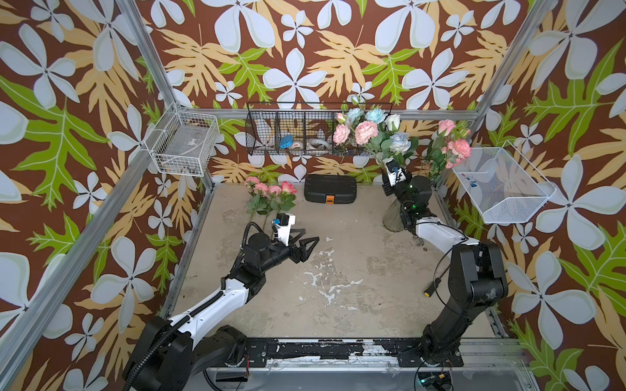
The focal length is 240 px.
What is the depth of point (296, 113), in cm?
93.2
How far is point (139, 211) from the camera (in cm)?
75.9
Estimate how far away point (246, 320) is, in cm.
82.5
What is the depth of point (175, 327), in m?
0.436
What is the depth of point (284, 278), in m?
0.923
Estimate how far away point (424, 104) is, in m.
0.940
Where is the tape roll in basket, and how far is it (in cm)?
(317, 143), 100.1 cm
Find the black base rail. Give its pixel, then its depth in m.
(254, 353), 0.754 m
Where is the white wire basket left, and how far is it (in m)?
(183, 144), 0.865 m
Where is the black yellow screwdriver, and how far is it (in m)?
(427, 292), 0.859 m
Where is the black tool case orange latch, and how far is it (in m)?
(330, 189), 1.150 m
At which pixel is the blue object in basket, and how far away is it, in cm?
(286, 141), 97.7 cm
